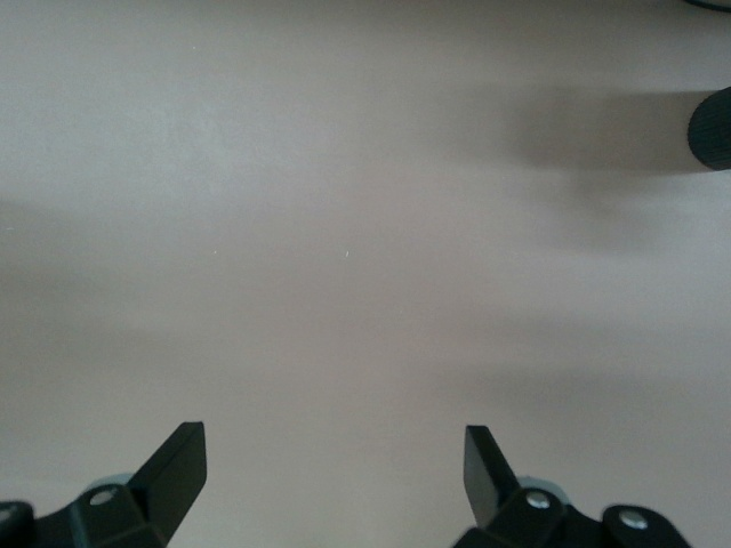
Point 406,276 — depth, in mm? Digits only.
573
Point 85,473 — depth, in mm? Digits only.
630
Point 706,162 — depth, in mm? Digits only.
532
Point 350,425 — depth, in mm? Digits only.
604
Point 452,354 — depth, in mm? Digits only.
585
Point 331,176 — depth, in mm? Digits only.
560
